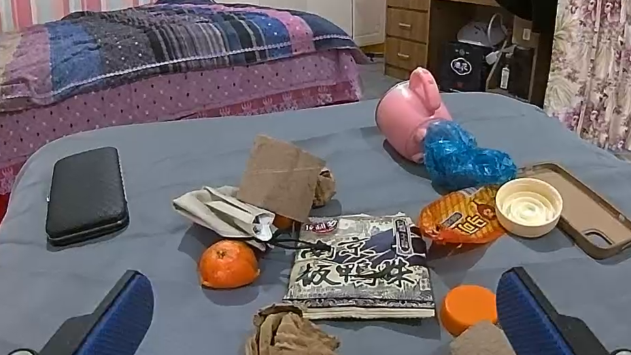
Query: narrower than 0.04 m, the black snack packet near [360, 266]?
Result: no
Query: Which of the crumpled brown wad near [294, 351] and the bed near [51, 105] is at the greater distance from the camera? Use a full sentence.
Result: Of the crumpled brown wad near [294, 351] and the bed near [51, 105], the more remote from the camera is the bed.
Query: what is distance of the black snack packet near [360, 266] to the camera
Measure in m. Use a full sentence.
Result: Along the camera's viewing axis, the black snack packet near [360, 266] is 0.280 m out.
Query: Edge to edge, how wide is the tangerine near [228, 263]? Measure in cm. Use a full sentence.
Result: To fit around the tangerine near [228, 263], the fingers should spread 4.3 cm.
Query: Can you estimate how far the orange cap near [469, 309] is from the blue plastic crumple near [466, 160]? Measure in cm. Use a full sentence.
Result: The segment joining the blue plastic crumple near [466, 160] and the orange cap near [469, 309] has a length of 17.0 cm.
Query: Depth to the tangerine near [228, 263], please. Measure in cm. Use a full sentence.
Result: The range from the camera to the tangerine near [228, 263] is 27.8 cm.
